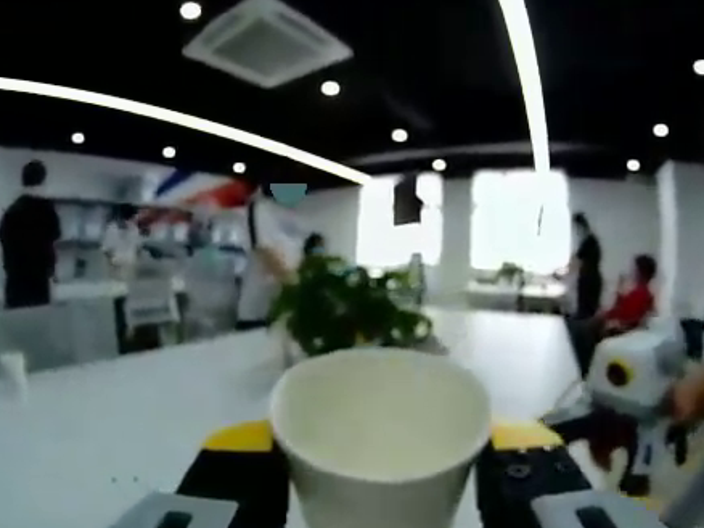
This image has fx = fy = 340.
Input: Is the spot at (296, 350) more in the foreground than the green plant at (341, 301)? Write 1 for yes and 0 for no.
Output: 0
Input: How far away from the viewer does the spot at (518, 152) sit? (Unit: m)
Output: Around 4.217 metres.
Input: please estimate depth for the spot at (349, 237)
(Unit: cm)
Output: The spot at (349, 237) sits about 638.4 centimetres away.
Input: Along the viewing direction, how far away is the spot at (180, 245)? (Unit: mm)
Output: Depth: 4856 millimetres.
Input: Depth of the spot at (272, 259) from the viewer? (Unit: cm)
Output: Roughly 142.6 centimetres.
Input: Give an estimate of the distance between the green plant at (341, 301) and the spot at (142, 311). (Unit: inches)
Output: Looks like 94.0 inches.
